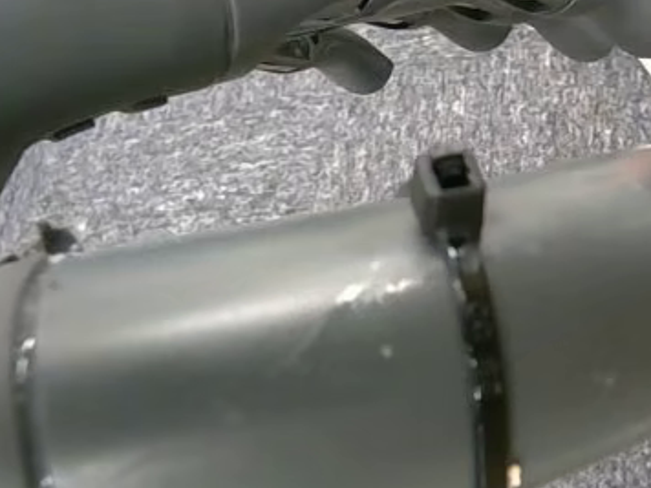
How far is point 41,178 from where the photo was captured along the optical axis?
3.692 feet

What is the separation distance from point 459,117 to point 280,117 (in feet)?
0.750

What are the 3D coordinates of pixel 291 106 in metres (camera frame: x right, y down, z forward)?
(-0.034, -0.156, 0.918)

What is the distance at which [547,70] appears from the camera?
74.4cm

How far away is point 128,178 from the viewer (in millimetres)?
1027

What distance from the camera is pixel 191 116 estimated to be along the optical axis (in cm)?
100.4

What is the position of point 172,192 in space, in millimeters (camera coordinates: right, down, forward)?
(-172, -60, 973)

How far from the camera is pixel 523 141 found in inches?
28.92

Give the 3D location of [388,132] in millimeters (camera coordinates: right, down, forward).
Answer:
(68, -117, 830)

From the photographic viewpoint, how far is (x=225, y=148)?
0.951 m

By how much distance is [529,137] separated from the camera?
28.82 inches

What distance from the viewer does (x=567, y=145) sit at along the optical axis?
706 mm

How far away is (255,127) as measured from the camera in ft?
3.079
